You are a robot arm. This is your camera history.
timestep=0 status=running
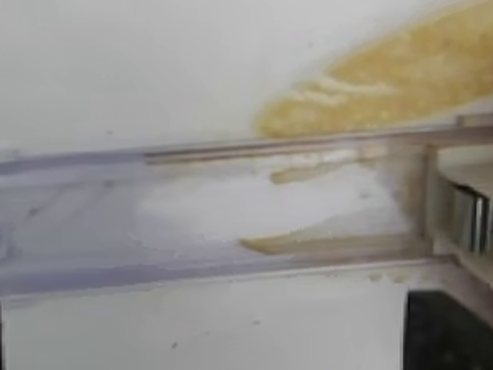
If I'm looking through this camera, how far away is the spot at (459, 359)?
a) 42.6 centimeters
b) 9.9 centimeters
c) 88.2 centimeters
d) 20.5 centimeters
b) 9.9 centimeters
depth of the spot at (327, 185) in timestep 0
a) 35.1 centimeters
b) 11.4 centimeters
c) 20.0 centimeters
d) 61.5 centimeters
c) 20.0 centimeters
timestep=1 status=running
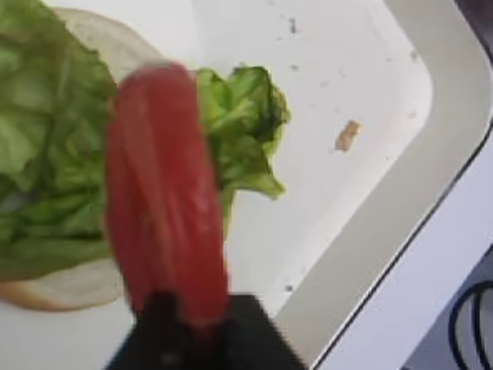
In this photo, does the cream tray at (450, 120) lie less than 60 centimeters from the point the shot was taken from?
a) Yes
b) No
a) Yes
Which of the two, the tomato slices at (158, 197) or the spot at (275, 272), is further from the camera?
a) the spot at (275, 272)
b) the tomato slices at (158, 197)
a) the spot at (275, 272)
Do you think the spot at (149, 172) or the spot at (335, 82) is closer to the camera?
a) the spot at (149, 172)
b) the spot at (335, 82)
a) the spot at (149, 172)
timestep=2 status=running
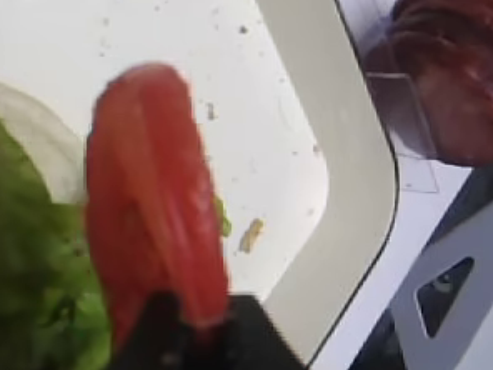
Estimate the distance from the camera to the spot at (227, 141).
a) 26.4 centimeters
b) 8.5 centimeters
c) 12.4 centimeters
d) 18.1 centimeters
a) 26.4 centimeters
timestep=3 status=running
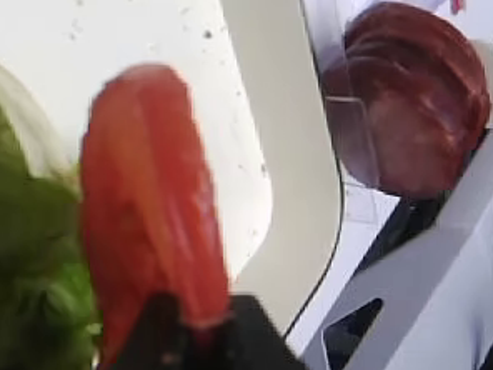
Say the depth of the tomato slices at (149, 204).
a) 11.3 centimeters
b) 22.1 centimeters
a) 11.3 centimeters
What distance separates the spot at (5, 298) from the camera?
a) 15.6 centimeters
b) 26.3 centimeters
a) 15.6 centimeters
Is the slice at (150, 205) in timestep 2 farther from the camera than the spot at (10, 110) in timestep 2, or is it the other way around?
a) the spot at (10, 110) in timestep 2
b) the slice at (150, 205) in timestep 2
a) the spot at (10, 110) in timestep 2
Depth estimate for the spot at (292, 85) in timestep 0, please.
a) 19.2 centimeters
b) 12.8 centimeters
a) 19.2 centimeters
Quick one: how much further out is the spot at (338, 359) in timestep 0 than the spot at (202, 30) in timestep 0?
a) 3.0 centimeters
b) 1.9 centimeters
a) 3.0 centimeters
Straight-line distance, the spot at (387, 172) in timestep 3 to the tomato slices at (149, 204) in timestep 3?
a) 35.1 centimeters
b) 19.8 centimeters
b) 19.8 centimeters
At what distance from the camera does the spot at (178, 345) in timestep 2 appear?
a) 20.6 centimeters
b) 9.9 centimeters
b) 9.9 centimeters
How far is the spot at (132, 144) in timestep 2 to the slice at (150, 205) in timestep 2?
0.9 centimeters
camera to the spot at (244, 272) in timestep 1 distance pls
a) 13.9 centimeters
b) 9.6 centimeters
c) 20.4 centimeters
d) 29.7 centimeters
d) 29.7 centimeters
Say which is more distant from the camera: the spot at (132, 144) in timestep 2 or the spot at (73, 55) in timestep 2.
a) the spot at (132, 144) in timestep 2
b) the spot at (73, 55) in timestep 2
b) the spot at (73, 55) in timestep 2
